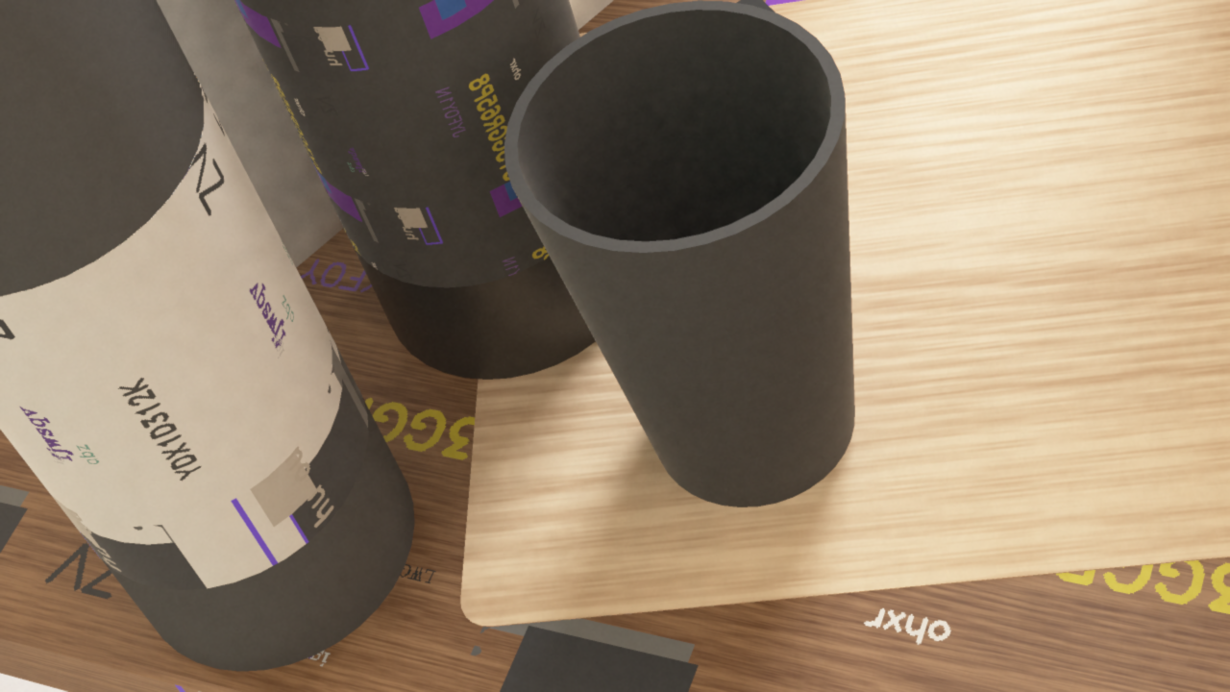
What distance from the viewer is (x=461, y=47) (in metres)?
0.456

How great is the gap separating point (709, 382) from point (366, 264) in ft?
0.401

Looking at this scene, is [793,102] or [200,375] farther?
[793,102]

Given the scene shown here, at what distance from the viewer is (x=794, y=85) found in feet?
1.482

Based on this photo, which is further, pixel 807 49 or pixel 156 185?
pixel 807 49

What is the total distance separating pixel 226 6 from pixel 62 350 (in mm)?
152

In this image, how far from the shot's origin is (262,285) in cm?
43.2

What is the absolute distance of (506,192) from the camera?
49.2 cm

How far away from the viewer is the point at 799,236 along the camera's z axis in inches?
16.58

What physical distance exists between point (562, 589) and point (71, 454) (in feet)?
0.427

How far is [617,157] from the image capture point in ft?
1.559

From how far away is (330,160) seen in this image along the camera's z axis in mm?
490

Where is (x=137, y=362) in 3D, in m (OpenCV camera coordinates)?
(-0.099, 0.003, 0.411)

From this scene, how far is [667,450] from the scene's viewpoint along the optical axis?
49.1 cm

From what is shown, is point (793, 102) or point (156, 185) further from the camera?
point (793, 102)

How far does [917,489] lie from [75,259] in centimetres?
21.6

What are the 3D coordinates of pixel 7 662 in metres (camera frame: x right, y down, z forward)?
(-0.167, 0.087, 0.544)
